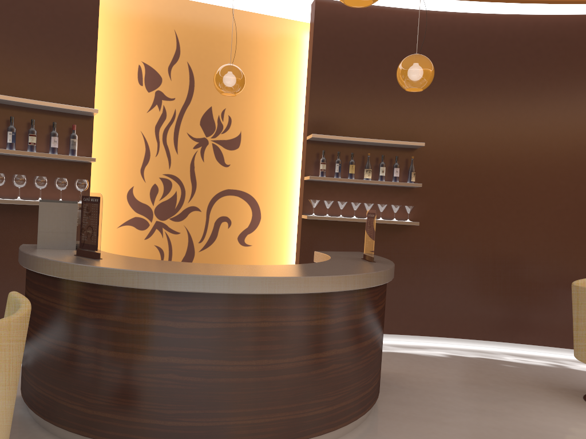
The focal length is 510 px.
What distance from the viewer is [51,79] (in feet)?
15.3

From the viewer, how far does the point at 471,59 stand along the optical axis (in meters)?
5.73

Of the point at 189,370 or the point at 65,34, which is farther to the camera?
the point at 65,34

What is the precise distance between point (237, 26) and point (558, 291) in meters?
4.80

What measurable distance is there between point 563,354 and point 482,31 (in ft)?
12.4

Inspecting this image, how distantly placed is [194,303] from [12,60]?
313 centimetres

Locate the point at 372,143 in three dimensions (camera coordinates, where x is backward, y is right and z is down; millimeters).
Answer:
(-5598, 874, -836)

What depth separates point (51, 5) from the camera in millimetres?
4612

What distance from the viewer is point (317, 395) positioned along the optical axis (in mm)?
3130

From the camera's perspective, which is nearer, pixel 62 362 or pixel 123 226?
pixel 62 362

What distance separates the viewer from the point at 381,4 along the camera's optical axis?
582 cm

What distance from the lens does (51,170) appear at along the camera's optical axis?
4692mm

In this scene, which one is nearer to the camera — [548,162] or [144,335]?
[144,335]

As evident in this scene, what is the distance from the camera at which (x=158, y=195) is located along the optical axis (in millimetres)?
5844

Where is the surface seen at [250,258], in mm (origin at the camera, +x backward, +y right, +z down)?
(-6241, -524, 475)

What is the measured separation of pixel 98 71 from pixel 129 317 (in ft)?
12.1

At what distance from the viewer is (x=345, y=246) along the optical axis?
18.8 ft

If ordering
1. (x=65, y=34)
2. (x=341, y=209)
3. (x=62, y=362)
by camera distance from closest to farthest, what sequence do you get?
1. (x=62, y=362)
2. (x=65, y=34)
3. (x=341, y=209)

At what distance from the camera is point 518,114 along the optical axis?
224 inches

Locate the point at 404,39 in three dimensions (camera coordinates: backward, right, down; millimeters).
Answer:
(-5718, 1261, -2034)

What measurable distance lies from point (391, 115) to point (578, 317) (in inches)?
110

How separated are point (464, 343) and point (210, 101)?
13.5 feet

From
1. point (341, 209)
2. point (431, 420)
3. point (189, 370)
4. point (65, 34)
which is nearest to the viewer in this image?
point (189, 370)
